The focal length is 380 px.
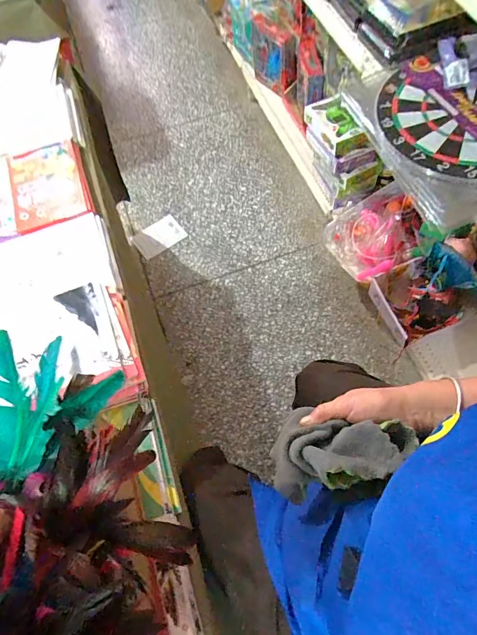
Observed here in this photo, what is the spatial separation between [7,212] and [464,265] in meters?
1.03

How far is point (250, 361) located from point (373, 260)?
48.7 cm

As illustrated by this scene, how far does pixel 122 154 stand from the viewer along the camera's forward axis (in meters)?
1.66

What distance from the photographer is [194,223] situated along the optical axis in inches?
59.95

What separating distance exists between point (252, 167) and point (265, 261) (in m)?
0.47

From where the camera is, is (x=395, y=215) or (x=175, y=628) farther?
(x=395, y=215)

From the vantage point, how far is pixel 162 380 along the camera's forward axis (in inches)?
47.00

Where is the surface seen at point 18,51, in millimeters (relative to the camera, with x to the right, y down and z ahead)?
(-471, -567, 961)

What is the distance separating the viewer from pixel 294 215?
152.7cm

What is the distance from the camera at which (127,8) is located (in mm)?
2024

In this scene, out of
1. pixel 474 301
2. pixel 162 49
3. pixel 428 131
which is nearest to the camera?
pixel 428 131

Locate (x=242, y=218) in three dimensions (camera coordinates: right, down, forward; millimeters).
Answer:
(28, -357, 1523)

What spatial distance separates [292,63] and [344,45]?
1.755ft

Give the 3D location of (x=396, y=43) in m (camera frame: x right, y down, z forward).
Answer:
(0.350, -0.581, 0.887)

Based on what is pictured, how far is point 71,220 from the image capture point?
77.6cm

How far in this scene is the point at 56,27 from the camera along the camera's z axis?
1.46m

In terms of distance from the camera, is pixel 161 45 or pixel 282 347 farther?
pixel 161 45

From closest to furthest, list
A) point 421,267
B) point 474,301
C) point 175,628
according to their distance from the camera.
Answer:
point 175,628, point 474,301, point 421,267

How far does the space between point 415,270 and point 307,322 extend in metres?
0.37

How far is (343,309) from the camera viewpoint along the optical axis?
4.245 feet

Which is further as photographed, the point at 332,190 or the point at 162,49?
the point at 162,49

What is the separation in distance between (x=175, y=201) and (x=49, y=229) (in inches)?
34.13

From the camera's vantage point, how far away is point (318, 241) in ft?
4.58
